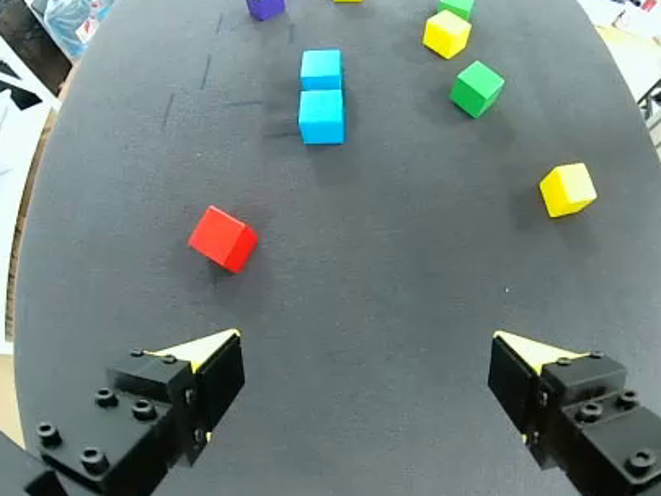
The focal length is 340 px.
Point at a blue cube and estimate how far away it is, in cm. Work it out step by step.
Position in the image: (322, 115)
Opposite edges: (321, 90), (321, 144)
Size in pixels = 144 − 90 = 54 px
Actual size ≈ 4.0 cm
Depth = focal length × actual size ÷ size in pixels = 340 × 4.0 ÷ 54 = 25.2 cm
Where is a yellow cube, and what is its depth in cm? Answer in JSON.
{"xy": [568, 191], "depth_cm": 21.5}
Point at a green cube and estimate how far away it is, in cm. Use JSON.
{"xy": [477, 85], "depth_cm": 24.6}
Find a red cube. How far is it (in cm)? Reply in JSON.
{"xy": [227, 240], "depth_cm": 20.2}
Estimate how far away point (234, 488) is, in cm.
16.8
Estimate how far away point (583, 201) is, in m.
0.217
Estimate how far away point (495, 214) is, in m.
0.241
